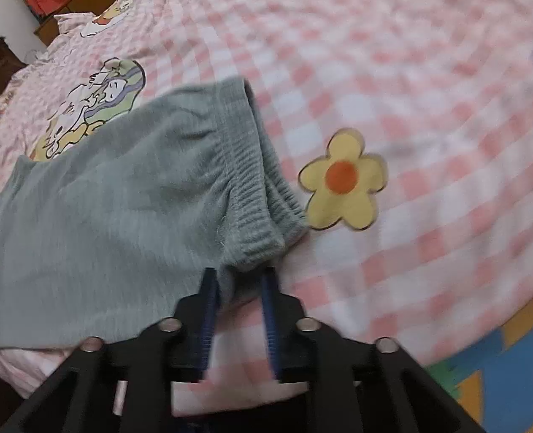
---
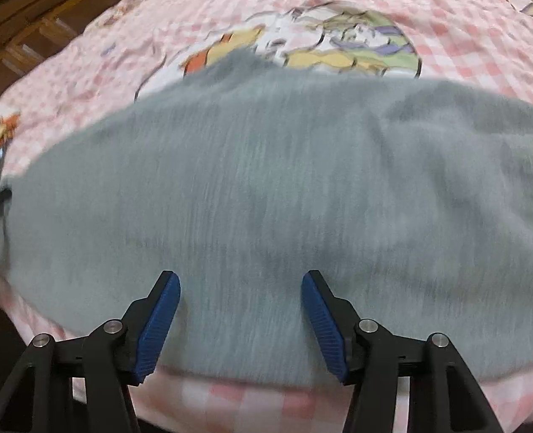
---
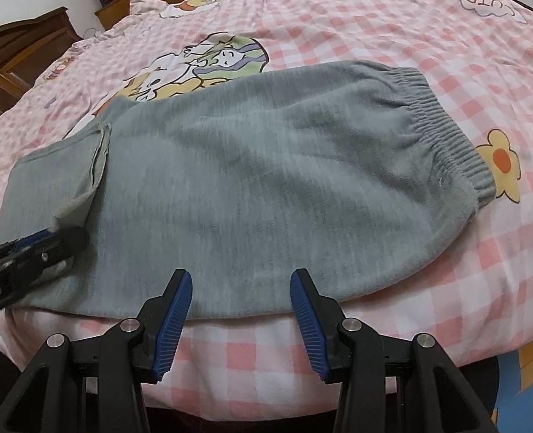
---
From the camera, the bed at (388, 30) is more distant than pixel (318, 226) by 4.6 inches.
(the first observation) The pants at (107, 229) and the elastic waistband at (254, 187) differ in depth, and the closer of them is the elastic waistband.
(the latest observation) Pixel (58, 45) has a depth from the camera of 38.7 inches.
